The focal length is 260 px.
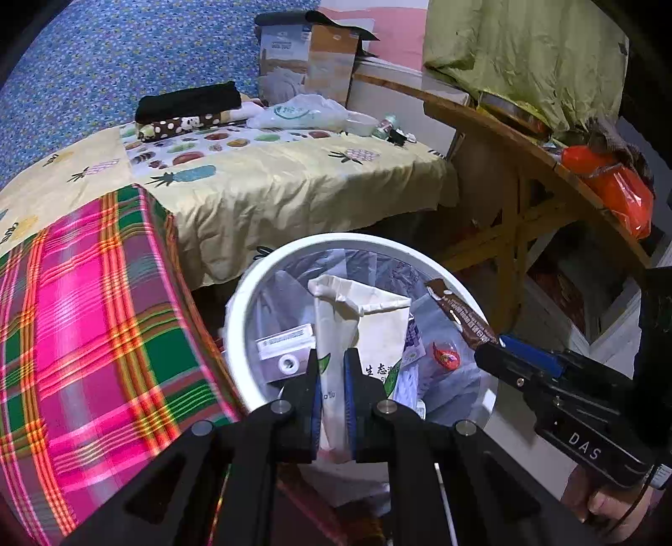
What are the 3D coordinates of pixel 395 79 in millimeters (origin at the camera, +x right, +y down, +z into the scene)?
(287, -958, 859)

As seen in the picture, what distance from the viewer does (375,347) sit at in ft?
0.44

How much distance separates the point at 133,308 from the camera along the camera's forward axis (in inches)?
6.79

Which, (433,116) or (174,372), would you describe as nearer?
(174,372)

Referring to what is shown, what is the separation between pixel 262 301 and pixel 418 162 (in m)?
0.79

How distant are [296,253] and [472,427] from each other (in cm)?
22.0

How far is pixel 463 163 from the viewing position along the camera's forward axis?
87.5cm

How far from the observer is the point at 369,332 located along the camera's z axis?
134mm

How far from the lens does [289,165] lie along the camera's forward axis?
58.4 cm

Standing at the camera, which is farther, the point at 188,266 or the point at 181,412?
the point at 188,266

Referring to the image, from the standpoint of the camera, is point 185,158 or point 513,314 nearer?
point 185,158

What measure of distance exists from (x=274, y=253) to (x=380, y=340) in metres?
0.15

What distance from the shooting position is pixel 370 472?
12.9 centimetres

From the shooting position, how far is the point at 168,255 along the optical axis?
245mm

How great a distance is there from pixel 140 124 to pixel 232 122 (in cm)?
38.4

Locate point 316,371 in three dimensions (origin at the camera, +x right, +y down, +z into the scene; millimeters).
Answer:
(-6, 32, 99)

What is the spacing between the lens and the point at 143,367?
0.477 ft
